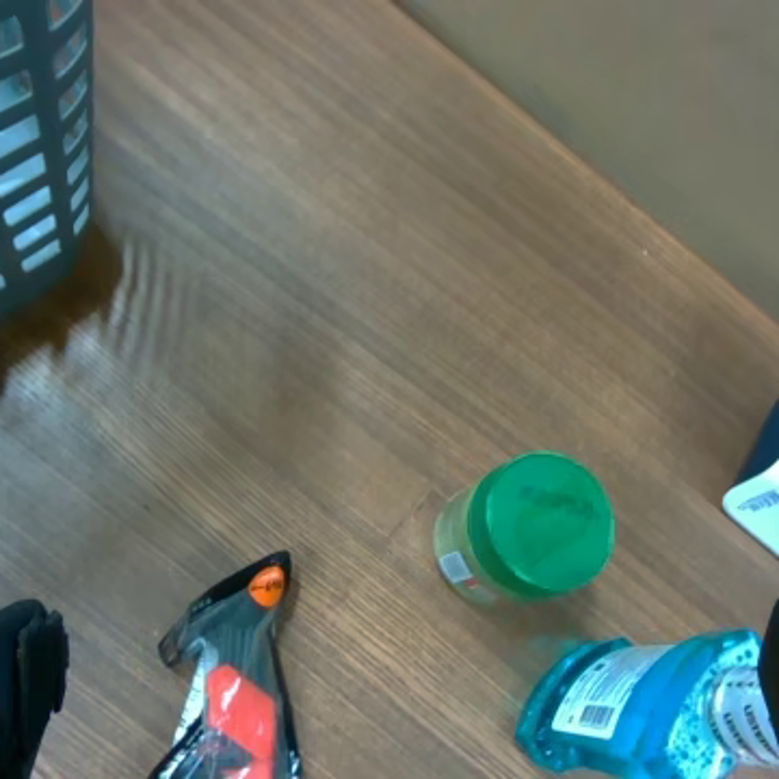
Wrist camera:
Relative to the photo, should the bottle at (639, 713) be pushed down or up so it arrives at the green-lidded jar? up
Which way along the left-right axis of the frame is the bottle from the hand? right
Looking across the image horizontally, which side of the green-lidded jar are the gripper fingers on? left
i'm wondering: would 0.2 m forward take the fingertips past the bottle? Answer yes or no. yes
